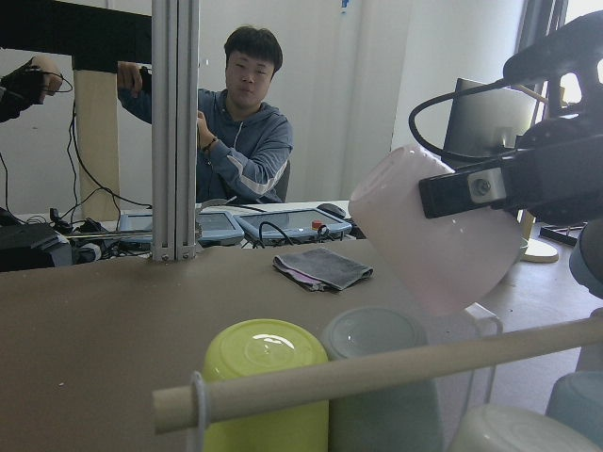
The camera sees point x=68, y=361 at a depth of 43.9 centimetres.
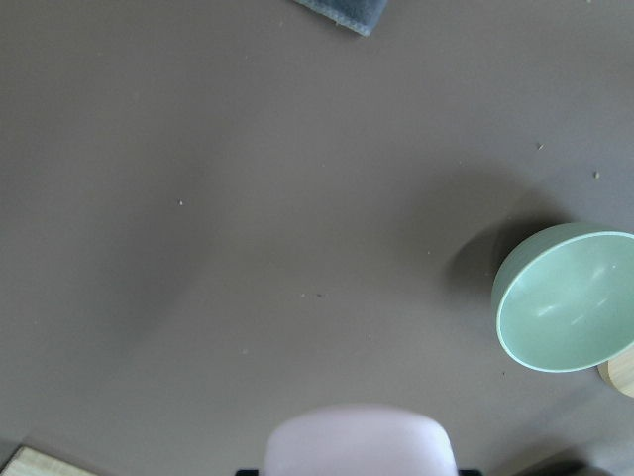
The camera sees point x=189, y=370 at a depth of 44.1 centimetres.
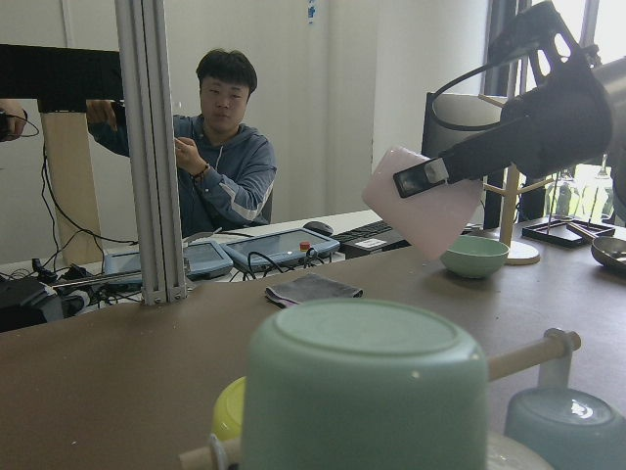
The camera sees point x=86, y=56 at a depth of 112.7 centimetres.
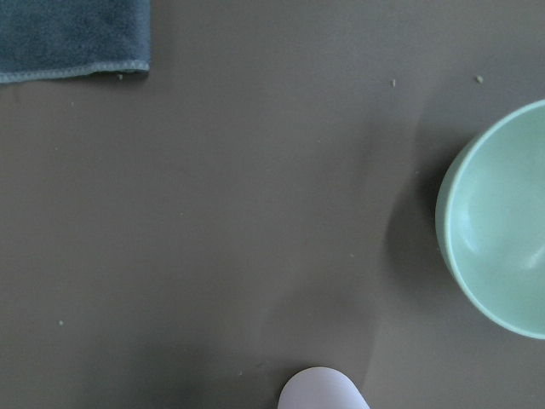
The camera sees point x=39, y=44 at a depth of 25.1 centimetres.
